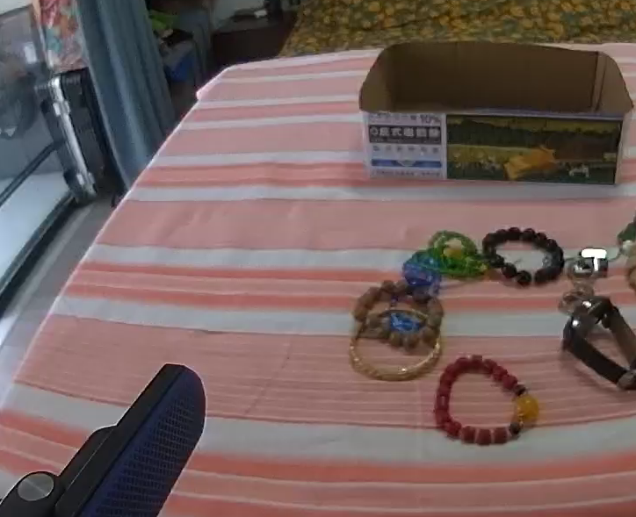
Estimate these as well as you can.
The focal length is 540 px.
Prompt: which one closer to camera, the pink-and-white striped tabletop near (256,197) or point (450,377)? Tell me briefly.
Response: Should be point (450,377).

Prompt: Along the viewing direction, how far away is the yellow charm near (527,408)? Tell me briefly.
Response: 32.1 centimeters, roughly.

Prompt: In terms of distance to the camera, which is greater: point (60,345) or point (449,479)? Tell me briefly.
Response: My answer is point (60,345).

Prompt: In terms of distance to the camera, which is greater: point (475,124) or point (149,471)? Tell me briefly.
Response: Point (475,124), by depth.

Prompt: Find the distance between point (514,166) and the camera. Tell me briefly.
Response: About 53.6 centimeters from the camera.

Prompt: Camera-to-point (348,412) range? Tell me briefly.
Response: It's about 35.4 centimeters away.

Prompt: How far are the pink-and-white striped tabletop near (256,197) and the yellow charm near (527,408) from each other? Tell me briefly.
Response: Looks like 37.3 centimeters.

